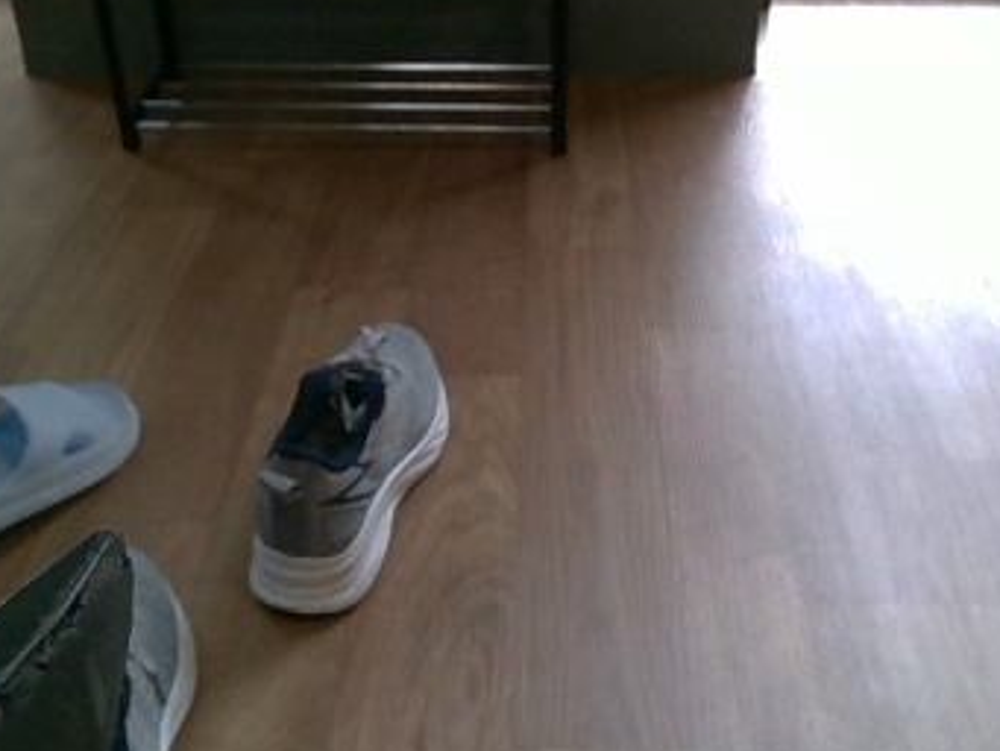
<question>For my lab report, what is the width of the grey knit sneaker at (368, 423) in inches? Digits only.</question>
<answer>3.5</answer>
